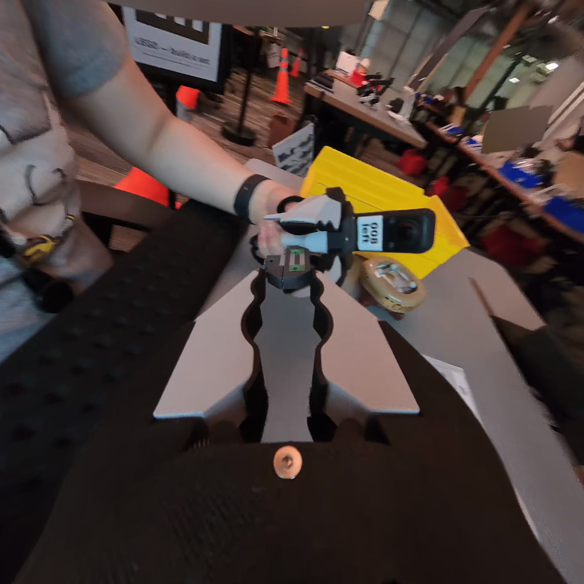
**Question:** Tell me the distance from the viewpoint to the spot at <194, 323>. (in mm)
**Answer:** Looks like 93 mm.

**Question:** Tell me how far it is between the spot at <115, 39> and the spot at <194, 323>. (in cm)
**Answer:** About 35.3 cm, straight-line.

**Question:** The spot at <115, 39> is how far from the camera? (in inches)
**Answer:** 10.1 in.

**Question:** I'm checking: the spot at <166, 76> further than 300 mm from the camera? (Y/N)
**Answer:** Y

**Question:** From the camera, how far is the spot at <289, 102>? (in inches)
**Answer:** Roughly 171.8 in from the viewpoint.

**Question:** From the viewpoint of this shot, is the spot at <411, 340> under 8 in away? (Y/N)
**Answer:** N

